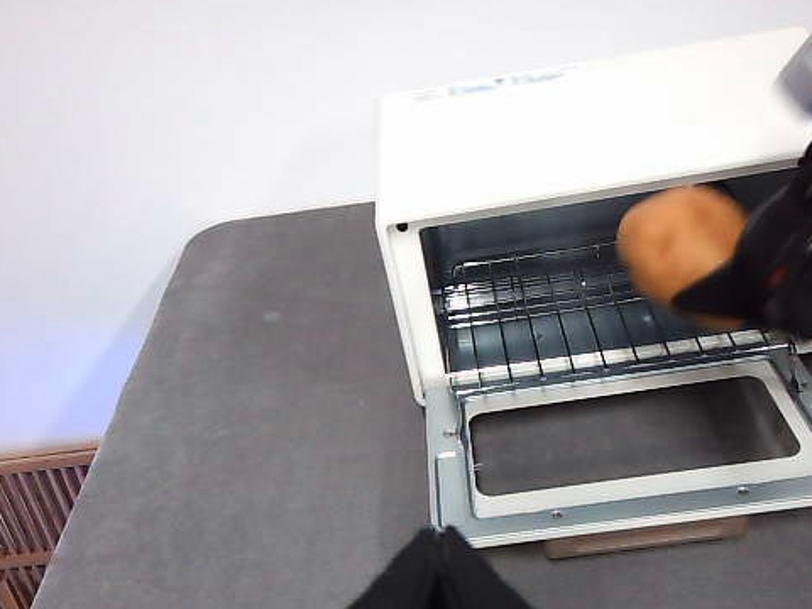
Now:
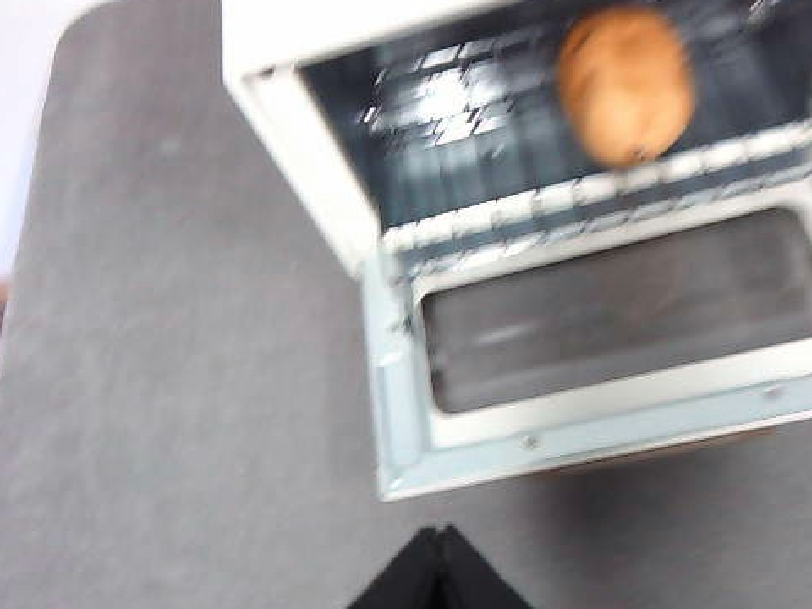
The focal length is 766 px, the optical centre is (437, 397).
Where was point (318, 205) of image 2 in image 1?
[404, 336]
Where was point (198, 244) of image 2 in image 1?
[284, 382]
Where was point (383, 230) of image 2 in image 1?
[447, 372]
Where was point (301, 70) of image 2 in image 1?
[425, 231]
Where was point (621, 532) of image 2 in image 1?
[623, 606]
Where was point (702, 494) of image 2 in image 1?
[690, 581]
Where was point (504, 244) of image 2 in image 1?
[541, 384]
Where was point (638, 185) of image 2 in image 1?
[639, 357]
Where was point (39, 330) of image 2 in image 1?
[139, 434]
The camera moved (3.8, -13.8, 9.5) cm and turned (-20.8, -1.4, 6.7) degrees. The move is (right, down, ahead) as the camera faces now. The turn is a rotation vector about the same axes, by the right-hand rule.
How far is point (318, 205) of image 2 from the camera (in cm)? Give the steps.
Match in image 1: (404, 336)
Lens distortion: small
With the camera's turn undone = (404, 336) rotated by (20.8, 1.4, -6.7) degrees = (395, 39)
Parallax in y = 39 - 205 = -166 px
Pixels from centre = 39 - 397 = -358 px
Depth = (focal length * move down - pixels from centre * move ahead) / parallax = (766 * (-13.8) - (-358) * 9.5) / (-166) = (-10570.8 - (-3401)) / (-166) = -7169.8 / (-166) = 43.2 cm
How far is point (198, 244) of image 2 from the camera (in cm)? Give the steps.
Match in image 1: (284, 382)
Lens distortion: small
With the camera's turn undone = (284, 382) rotated by (20.8, 1.4, -6.7) degrees = (275, 109)
Parallax in y = 109 - 244 = -135 px
Pixels from centre = 109 - 397 = -288 px
Depth = (focal length * move down - pixels from centre * move ahead) / parallax = (766 * (-13.8) - (-288) * 9.5) / (-135) = (-10570.8 - (-2736)) / (-135) = -7834.8 / (-135) = 58.0 cm
